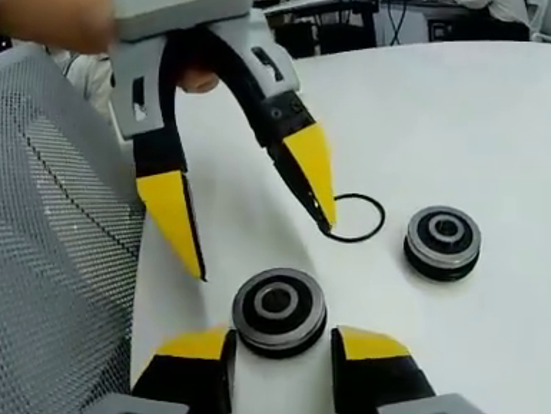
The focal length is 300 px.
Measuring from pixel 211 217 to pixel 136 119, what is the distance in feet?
0.334

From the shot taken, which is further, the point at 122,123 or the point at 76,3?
the point at 76,3

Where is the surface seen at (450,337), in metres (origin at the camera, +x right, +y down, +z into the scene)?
(0.080, 0.061, 0.114)

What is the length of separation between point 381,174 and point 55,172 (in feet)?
0.822

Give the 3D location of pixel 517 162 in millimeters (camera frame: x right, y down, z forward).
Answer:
(205, -34, 196)

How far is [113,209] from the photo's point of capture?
9.34 inches

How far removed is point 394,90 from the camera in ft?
1.142

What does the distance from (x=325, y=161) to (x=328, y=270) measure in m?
0.060

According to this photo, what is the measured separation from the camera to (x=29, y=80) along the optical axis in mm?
175

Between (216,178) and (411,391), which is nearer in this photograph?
(411,391)

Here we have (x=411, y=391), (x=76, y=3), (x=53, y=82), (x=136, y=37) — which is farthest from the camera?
(x=53, y=82)

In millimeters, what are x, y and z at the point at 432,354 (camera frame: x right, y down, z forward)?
(69, 67, 111)

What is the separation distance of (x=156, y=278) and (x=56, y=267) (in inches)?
2.78

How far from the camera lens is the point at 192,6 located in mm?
123

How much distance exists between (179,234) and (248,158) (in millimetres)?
161

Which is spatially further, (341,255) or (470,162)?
(470,162)

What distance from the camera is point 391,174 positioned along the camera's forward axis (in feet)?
0.710

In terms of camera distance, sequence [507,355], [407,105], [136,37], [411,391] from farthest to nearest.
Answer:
[407,105] > [136,37] > [507,355] > [411,391]

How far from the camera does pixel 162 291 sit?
0.168m

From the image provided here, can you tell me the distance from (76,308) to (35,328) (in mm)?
38

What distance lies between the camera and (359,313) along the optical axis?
13.7 centimetres

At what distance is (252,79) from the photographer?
0.143 m

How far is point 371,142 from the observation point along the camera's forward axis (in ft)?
0.840
